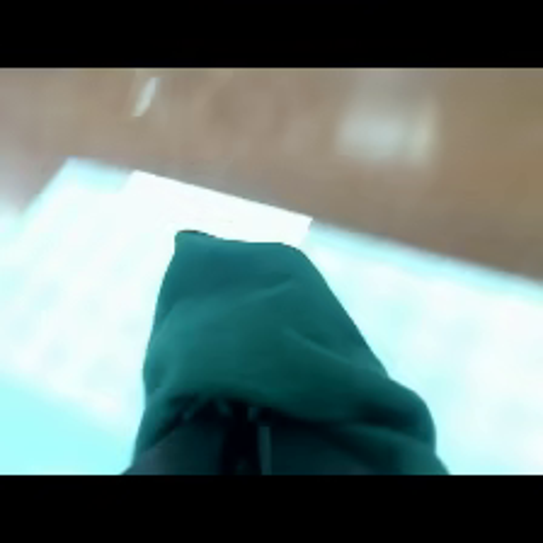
Q1. I want to know how far the point at (294, 238) is from the camera. Use a full sentence.
A1. The image puts the point at (294, 238) at a depth of 70.3 centimeters.

Q2. What is the depth value of the point at (340, 272)? Use a full sentence.
A2. From where the picture was taken, the point at (340, 272) is about 65.7 centimeters away.

